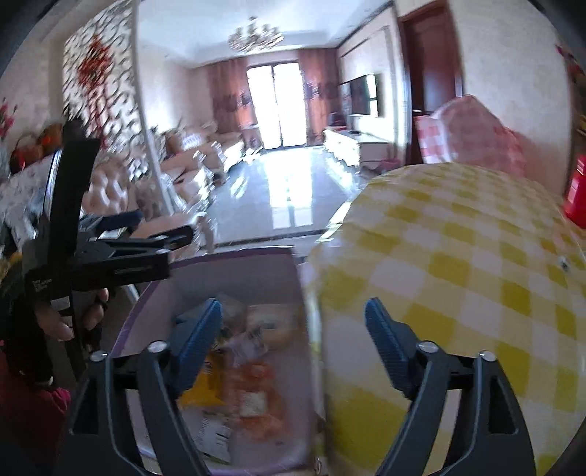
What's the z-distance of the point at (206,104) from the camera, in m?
4.283 m
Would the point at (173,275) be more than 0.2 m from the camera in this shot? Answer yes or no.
yes
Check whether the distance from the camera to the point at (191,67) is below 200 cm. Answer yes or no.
no
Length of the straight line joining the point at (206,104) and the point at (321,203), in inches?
163.3 in
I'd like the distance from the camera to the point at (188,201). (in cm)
197.5 cm
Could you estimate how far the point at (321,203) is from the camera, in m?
2.395 m
